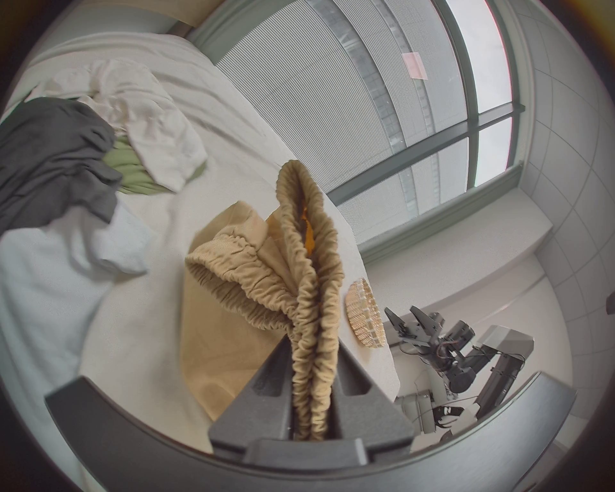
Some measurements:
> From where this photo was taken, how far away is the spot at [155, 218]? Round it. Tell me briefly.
17 centimeters from the camera.
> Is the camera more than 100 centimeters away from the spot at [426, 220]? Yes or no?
yes
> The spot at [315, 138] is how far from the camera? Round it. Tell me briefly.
107 centimeters.
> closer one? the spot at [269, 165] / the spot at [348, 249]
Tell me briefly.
The spot at [269, 165], I think.
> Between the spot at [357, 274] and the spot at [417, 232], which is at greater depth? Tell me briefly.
The spot at [417, 232] sits farther back.
